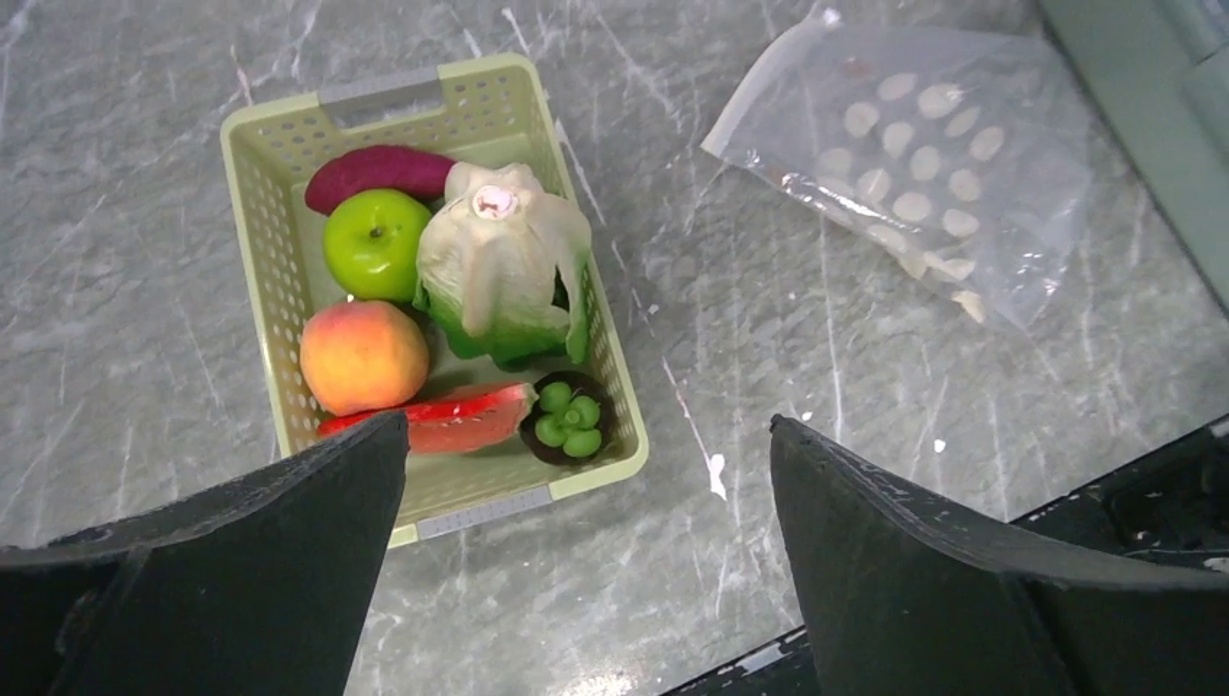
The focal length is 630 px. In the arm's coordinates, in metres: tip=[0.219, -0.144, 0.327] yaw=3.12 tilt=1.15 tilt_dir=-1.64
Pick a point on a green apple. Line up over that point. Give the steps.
Green apple: at (377, 221)
Spot straight below the gripper: (561, 479)
Gap right in the picture ≈ -0.125 m
Gap up in the picture ≈ 0.162 m
Picture right, in the arm's axes = (cos(yaw), sin(yaw)) = (cos(3.12), sin(3.12)) = (-1.000, 0.022)
Picture up, in the arm's axes = (-sin(yaw), cos(yaw)) = (-0.022, -1.000)
Move = gap right × picture right + gap up × picture up = -0.125 × (-1.000, 0.022) + 0.162 × (-0.022, -1.000) = (0.121, -0.165) m
Target = tip + move = (0.219, -0.144) + (0.121, -0.165) = (0.340, -0.309) m
Distance to move = √(0.121² + (-0.165)²) = 0.205 m
Lined up before the move (within 0.02 m)? 0.205 ≥ 0.02, so no
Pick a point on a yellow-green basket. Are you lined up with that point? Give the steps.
Yellow-green basket: at (484, 123)
Spot straight below the gripper: (561, 479)
Gap right in the picture ≈ -0.066 m
Gap up in the picture ≈ 0.266 m
Picture right, in the arm's axes = (cos(yaw), sin(yaw)) = (cos(3.12), sin(3.12)) = (-1.000, 0.022)
Picture up, in the arm's axes = (-sin(yaw), cos(yaw)) = (-0.022, -1.000)
Move = gap right × picture right + gap up × picture up = -0.066 × (-1.000, 0.022) + 0.266 × (-0.022, -1.000) = (0.060, -0.267) m
Target = tip + move = (0.219, -0.144) + (0.060, -0.267) = (0.279, -0.411) m
Distance to move = √(0.060² + (-0.267)²) = 0.274 m
Lined up (within 0.02 m)? 0.274 ≥ 0.02, so no
